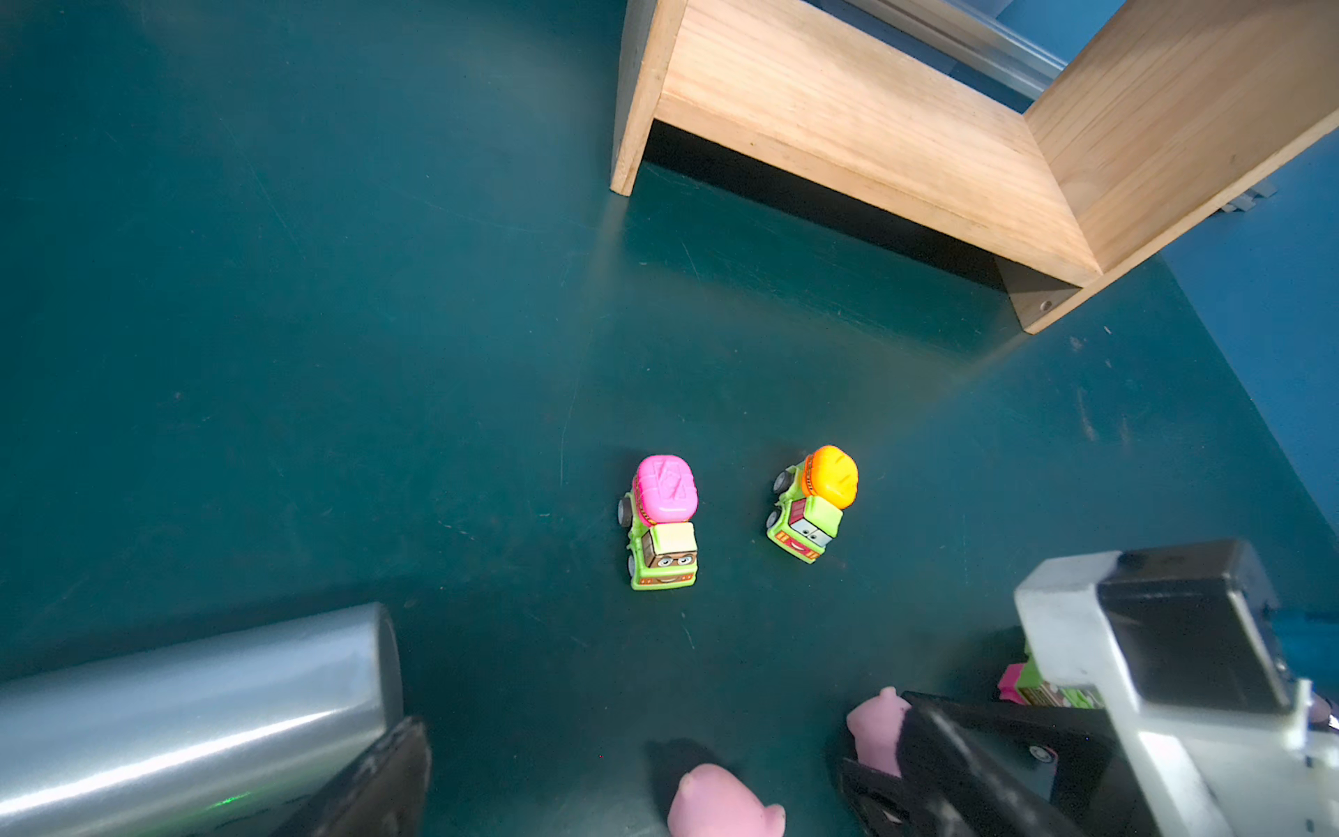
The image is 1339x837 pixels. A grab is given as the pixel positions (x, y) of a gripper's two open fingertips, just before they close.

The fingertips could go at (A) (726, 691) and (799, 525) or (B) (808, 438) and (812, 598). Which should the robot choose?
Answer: B

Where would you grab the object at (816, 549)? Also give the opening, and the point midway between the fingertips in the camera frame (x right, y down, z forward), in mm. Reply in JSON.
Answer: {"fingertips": [[761, 485], [840, 530]], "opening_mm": 50, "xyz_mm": [75, 23, 249]}

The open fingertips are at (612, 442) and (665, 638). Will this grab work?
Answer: Yes

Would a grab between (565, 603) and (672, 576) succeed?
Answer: No

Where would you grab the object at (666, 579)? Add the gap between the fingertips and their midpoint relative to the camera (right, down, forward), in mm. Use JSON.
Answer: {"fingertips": [[603, 536], [700, 524]], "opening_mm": 48, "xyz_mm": [-3, 29, 216]}

